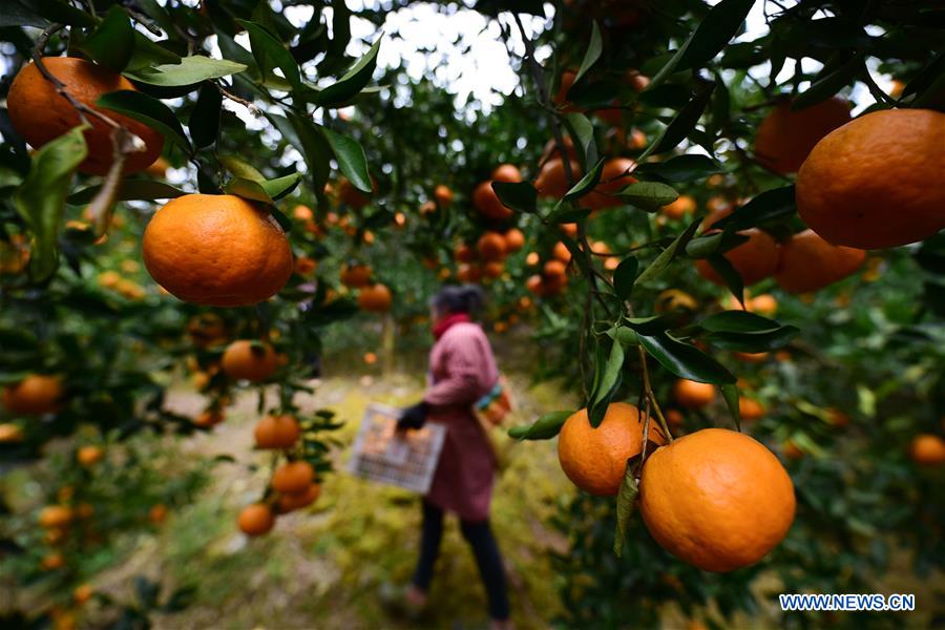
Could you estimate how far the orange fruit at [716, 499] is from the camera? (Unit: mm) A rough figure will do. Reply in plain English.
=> Roughly 223mm from the viewpoint.
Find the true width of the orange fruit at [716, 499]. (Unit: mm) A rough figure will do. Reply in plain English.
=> Close to 77mm.
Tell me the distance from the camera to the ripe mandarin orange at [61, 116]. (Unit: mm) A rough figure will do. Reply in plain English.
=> Somewhere near 229mm.
